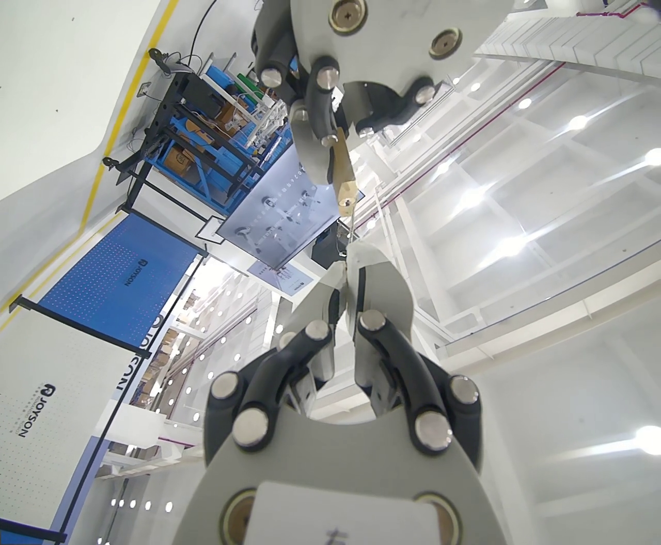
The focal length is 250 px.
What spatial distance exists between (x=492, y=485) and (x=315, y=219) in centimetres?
520.4

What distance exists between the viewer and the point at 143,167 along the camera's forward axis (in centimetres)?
219.9

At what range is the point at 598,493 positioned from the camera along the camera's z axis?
10.151 feet

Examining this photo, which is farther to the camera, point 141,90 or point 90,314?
point 90,314

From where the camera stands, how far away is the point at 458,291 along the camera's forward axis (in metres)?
5.13

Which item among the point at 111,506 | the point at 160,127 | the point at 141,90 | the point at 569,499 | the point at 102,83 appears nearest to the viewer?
the point at 102,83

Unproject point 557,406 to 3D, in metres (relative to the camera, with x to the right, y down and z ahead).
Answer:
(3.583, 2.419, 3.948)

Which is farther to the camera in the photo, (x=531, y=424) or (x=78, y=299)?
(x=531, y=424)

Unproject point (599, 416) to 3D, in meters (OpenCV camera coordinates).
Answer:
(3.981, 2.395, 3.544)

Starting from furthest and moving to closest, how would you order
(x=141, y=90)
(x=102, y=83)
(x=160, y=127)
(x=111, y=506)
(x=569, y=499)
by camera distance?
(x=111, y=506), (x=569, y=499), (x=160, y=127), (x=141, y=90), (x=102, y=83)

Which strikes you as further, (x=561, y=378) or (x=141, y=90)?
(x=561, y=378)

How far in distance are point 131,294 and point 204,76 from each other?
229.3 cm

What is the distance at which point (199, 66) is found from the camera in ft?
7.07

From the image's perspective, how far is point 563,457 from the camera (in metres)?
3.60

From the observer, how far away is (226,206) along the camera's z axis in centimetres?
253.6

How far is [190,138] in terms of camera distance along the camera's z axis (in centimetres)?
216.6

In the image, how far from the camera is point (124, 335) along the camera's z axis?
85.71 inches

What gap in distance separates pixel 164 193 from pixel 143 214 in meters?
0.64

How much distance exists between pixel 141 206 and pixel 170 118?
115.0 cm

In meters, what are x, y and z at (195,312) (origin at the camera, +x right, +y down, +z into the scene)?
(-5.578, 1.940, 9.238)

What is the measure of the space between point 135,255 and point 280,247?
1.68m

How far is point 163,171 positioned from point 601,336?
657.4cm

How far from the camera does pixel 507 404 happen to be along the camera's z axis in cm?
441.0
